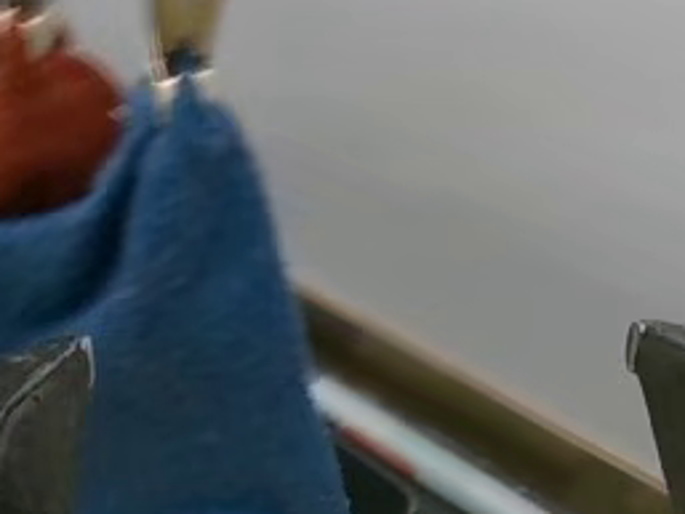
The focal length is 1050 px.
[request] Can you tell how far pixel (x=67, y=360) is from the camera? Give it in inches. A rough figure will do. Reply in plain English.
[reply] It's about 4 inches away.
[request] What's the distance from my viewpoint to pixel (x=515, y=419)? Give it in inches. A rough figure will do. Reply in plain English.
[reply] Maybe 44 inches.
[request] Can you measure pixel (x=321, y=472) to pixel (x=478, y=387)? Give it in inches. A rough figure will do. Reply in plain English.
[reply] 33 inches
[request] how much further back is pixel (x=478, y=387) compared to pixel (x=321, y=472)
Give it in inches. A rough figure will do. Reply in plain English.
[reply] Pixel (x=478, y=387) is 32 inches farther back.
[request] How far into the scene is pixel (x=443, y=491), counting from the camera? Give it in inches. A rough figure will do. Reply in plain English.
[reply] The camera is 45 inches from pixel (x=443, y=491).
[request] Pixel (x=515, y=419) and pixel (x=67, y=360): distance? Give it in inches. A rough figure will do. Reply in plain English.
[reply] ~42 inches
